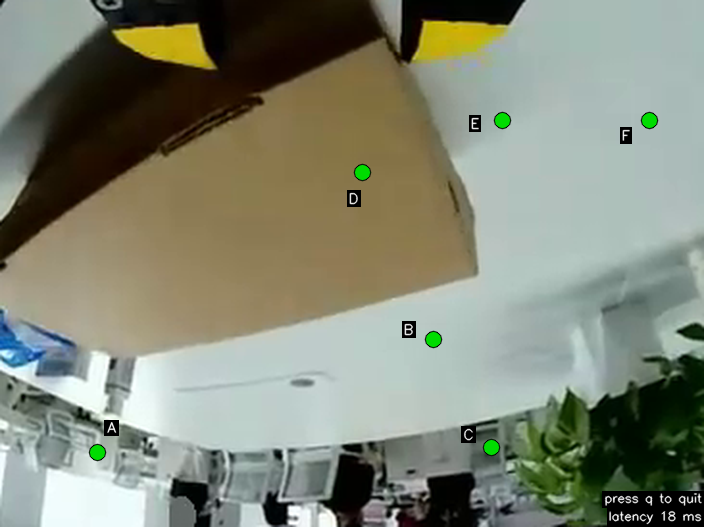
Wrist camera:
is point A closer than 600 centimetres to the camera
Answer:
Yes.
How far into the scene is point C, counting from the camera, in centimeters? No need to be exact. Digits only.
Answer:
277
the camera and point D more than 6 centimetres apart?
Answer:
Yes.
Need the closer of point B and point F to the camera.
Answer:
point F
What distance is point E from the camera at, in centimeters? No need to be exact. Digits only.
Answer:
24
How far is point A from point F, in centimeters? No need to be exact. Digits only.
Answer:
536
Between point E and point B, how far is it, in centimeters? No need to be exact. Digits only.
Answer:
33
